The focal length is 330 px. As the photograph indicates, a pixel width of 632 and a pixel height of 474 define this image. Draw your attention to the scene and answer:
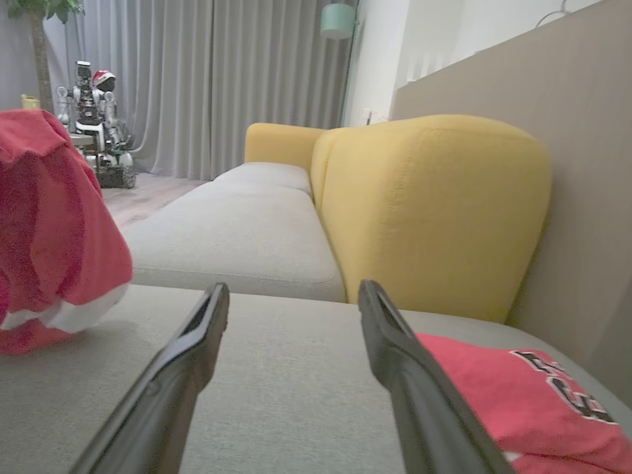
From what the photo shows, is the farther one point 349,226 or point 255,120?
point 255,120

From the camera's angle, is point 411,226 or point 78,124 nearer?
point 411,226

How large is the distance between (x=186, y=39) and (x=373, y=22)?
2061 millimetres

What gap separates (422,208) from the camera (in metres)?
0.59

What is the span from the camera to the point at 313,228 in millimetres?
1014

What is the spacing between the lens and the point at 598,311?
1.678ft

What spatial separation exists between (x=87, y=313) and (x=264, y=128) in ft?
9.47

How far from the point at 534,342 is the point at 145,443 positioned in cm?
60.4

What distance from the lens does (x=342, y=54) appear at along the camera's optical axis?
3670 millimetres

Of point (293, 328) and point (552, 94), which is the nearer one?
point (293, 328)

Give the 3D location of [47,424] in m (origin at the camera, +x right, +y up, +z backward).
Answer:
(-0.212, -0.148, -0.223)

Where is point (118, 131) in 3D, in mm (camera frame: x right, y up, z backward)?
(-1824, 979, -2915)

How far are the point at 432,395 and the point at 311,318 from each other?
38.7 centimetres

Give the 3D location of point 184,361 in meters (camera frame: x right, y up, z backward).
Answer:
(-0.032, -0.031, -0.075)

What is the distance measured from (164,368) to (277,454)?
0.21 metres

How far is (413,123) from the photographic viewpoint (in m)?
0.65

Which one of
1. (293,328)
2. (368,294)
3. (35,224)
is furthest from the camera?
(293,328)

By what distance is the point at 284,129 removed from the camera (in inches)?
117.32

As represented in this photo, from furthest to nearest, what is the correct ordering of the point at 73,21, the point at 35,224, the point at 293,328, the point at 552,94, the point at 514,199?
the point at 73,21
the point at 552,94
the point at 514,199
the point at 293,328
the point at 35,224

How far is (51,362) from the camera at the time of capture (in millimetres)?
284

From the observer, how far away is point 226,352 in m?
0.34

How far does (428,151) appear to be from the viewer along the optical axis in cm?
58.3

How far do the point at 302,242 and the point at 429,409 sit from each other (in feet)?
2.58
